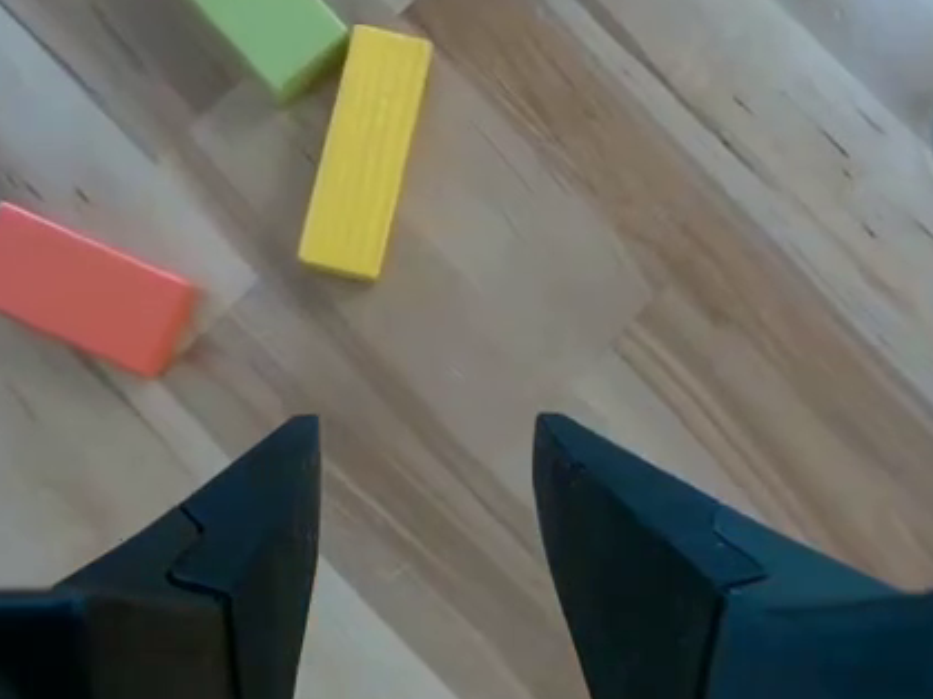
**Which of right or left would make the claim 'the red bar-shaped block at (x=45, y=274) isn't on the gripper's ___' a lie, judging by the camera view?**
left

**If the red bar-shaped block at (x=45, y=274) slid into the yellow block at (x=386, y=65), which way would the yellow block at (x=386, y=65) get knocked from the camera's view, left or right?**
right

